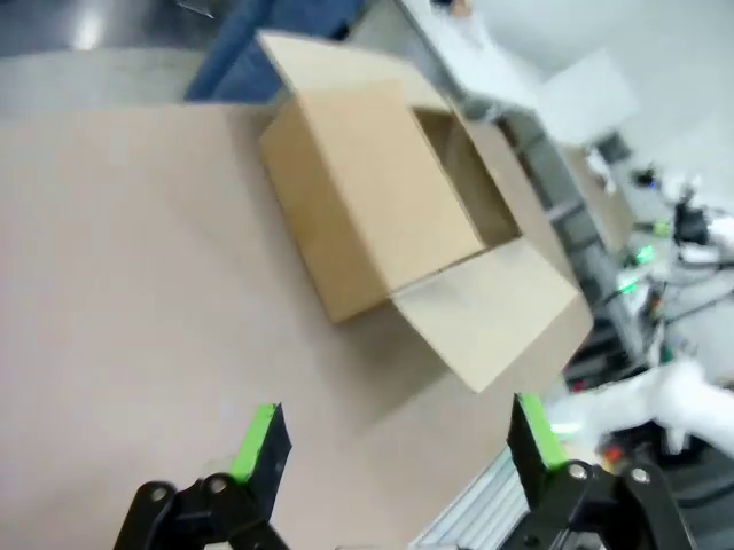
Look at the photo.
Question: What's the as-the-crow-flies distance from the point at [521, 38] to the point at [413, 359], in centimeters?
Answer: roughly 226.9 centimeters

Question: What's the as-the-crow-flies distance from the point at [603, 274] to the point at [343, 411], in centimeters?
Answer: roughly 170.7 centimeters

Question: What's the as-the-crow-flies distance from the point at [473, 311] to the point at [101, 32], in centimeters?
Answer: roughly 187.3 centimeters

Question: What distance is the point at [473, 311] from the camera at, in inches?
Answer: roughly 17.9 inches

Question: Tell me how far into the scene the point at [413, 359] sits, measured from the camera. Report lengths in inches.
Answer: roughly 21.2 inches

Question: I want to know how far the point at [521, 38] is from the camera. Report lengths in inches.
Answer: roughly 79.2 inches

